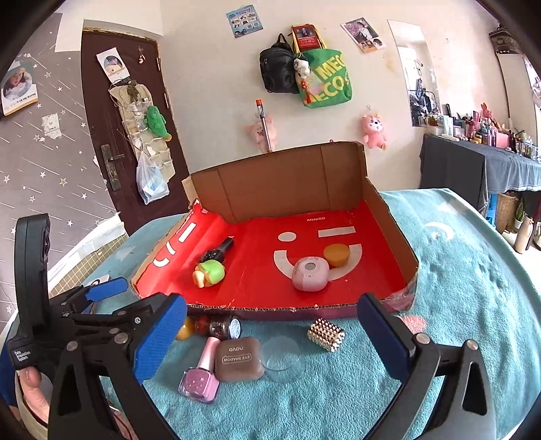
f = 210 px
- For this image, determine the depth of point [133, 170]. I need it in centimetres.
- 95.7 cm
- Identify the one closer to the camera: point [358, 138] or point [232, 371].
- Point [232, 371]
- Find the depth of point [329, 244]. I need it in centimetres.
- 32.4 cm
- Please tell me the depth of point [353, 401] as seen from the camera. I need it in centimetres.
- 12.4 cm
